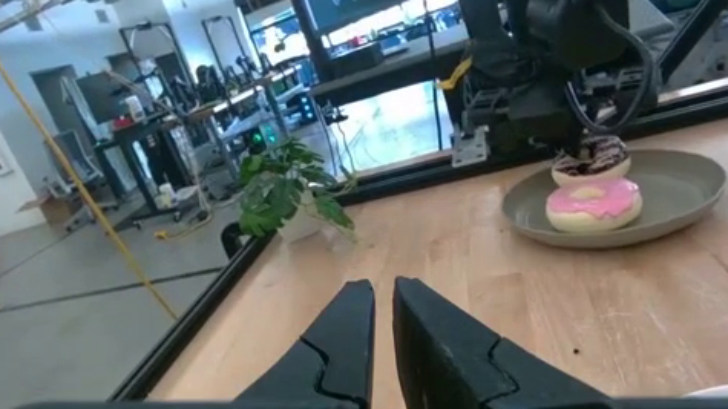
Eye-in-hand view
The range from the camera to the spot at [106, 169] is 4.487 m.
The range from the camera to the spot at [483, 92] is 0.572 m.
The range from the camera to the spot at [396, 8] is 1.515 m.
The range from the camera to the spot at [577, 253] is 0.446 m.
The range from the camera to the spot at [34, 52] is 4.481 m.
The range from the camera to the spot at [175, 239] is 3.676 m.
